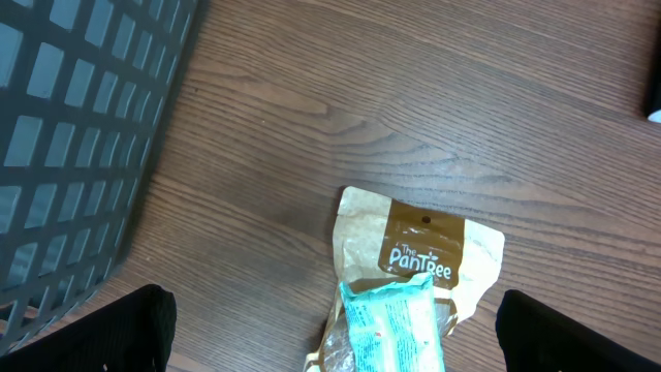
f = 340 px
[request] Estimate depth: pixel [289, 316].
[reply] About 12.9 inches.
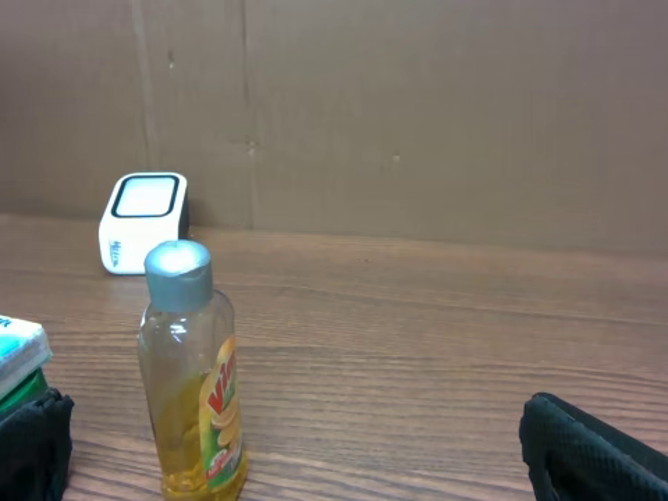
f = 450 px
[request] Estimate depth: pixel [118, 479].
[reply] About 10.9 inches.
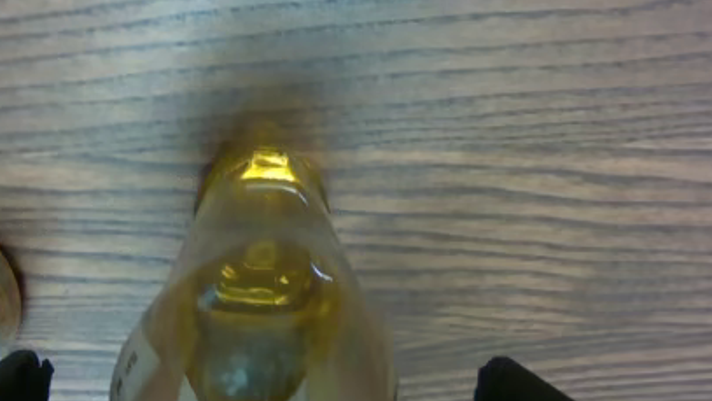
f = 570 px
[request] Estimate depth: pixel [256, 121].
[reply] About 7.5 inches.
